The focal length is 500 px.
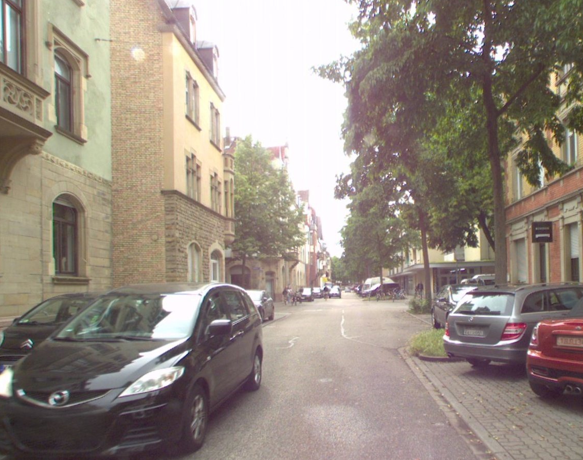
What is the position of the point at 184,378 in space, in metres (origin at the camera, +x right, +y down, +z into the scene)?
(-0.94, 1.33, 4.51)

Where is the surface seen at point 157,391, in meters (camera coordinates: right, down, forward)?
(-1.19, 1.45, 4.50)

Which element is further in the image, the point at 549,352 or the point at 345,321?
the point at 345,321

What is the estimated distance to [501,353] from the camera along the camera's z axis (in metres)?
6.98

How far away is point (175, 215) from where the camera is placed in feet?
69.4

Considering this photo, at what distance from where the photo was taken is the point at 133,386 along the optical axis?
4371 millimetres

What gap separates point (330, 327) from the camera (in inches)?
700

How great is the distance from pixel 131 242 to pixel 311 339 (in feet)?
33.8

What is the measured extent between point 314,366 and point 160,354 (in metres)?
4.82

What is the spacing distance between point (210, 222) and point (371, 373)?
1887 centimetres

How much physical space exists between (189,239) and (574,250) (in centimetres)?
1565

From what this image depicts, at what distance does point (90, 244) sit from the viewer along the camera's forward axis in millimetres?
14252

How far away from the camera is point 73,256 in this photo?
1397 cm

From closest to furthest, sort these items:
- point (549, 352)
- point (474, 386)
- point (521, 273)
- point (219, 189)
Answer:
point (549, 352) → point (474, 386) → point (521, 273) → point (219, 189)

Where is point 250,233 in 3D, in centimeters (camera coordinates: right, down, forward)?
(-307, 37, 4051)

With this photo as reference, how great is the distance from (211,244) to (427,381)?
19495mm

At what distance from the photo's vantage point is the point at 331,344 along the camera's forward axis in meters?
12.4

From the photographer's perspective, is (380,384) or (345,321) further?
(345,321)

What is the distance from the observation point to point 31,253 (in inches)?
448

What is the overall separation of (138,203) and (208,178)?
5.59 metres

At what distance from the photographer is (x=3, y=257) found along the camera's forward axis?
34.5 feet

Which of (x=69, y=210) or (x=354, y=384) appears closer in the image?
(x=354, y=384)

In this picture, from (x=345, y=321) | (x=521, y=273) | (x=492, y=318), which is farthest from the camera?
(x=521, y=273)
